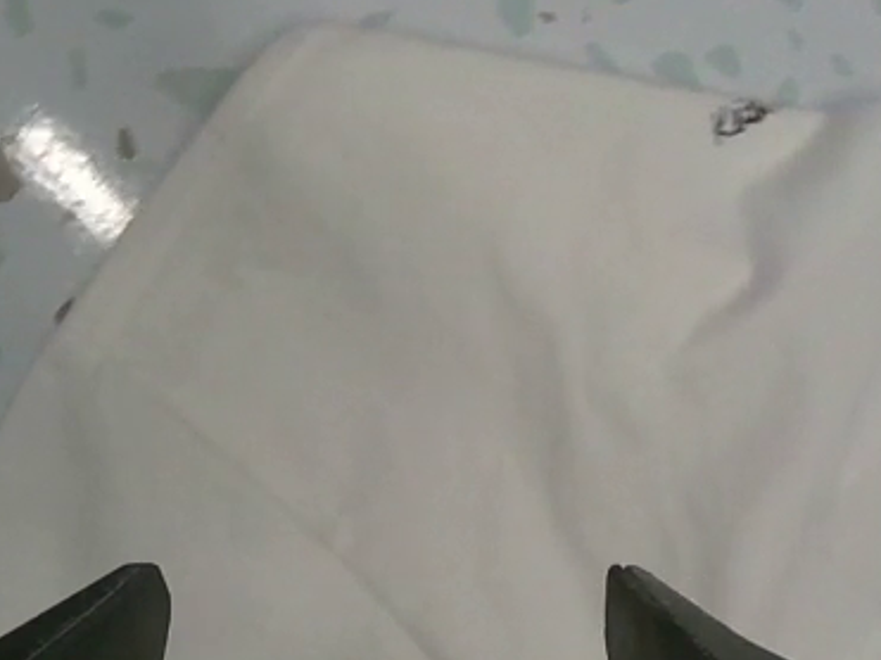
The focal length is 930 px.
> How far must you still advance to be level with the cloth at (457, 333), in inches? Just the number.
5.4
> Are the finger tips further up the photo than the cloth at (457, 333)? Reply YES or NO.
NO.
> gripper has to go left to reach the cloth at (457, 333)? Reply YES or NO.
NO.
